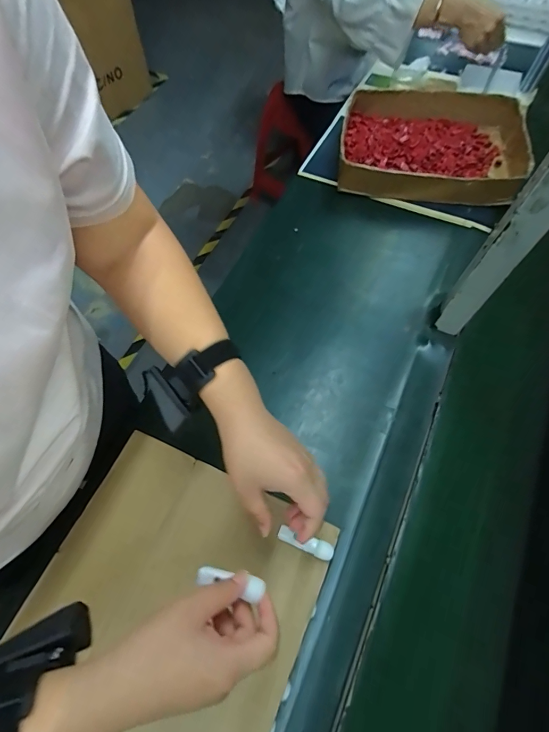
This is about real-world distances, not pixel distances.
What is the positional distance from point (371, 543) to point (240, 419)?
11.21 inches

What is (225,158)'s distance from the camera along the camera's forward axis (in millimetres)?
1946

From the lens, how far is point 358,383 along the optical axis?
1.911 feet

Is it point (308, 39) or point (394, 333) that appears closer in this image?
point (394, 333)

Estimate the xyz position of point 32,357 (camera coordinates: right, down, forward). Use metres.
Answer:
(-0.152, -0.005, 0.235)

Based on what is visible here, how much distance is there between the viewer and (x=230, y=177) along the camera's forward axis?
1.926 meters

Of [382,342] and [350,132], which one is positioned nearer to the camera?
[382,342]

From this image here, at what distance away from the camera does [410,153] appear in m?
0.742

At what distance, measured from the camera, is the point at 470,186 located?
68.3 centimetres

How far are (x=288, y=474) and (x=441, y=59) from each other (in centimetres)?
114.1

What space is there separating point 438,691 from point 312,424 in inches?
14.23

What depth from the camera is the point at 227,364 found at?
0.355 meters

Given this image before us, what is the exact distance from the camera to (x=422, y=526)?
0.542 m

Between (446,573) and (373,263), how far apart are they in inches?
20.26

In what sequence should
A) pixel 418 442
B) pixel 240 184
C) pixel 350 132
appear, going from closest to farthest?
pixel 418 442
pixel 350 132
pixel 240 184

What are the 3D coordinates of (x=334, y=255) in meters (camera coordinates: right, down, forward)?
(0.116, -0.215, 0.723)

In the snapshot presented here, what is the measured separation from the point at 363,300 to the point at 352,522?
1.209 feet

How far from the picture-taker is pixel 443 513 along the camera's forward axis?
0.539 m

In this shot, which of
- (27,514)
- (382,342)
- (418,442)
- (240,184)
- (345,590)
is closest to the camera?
(27,514)

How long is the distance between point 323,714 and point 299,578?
157 millimetres

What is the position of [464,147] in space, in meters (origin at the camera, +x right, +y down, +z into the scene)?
(0.391, -0.450, 0.768)

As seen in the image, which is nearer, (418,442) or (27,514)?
(27,514)

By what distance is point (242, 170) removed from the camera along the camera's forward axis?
6.085ft
